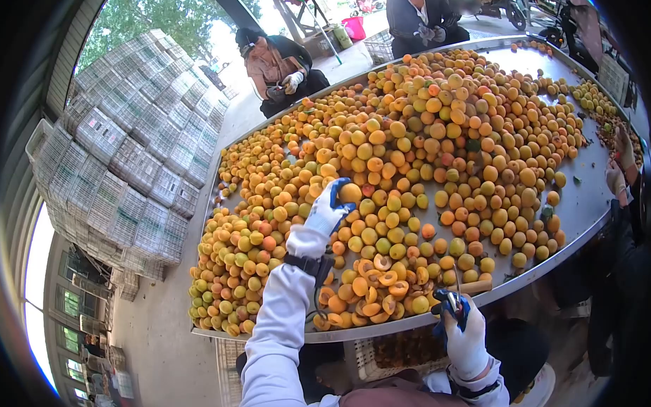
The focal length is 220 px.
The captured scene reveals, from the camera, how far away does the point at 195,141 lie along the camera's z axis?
2070 millimetres

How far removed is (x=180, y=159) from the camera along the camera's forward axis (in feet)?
5.854

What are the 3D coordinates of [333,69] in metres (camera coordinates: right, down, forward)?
(0.081, -1.462, 2.024)

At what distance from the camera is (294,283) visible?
0.365 metres

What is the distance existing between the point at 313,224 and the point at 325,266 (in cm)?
9.0

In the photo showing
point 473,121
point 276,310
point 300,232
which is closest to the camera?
point 276,310

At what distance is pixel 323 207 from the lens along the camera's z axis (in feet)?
1.404

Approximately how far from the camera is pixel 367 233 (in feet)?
1.791

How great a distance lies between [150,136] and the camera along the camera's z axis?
1.483m

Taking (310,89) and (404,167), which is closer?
(404,167)

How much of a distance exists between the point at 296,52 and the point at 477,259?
1.339m

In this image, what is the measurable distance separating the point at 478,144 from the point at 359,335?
56.9 cm

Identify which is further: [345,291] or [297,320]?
[345,291]

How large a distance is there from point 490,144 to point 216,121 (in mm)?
3124

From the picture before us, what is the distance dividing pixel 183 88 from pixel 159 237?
75.49 inches

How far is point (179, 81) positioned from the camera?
200.1 centimetres

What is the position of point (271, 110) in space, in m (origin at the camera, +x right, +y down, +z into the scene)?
(-0.314, -0.533, 1.138)

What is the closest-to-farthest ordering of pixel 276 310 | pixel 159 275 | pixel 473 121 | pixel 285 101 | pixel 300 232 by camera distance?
pixel 276 310, pixel 300 232, pixel 473 121, pixel 285 101, pixel 159 275

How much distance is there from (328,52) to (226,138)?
160.2cm

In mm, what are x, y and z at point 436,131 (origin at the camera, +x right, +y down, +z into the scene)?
(301, -197, 506)

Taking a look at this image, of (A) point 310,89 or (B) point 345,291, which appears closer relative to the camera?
(B) point 345,291

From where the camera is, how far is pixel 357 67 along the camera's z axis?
176.3 cm

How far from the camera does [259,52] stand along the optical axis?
0.979 metres
